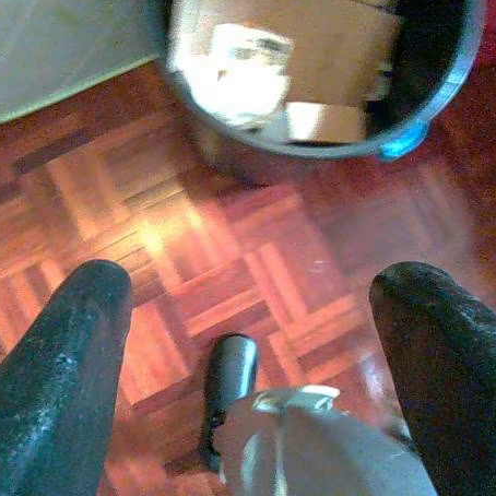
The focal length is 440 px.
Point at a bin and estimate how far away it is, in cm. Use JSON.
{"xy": [316, 65], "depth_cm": 50.6}
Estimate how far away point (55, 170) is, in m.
0.642
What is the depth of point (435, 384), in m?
0.077
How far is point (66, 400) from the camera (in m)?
0.061
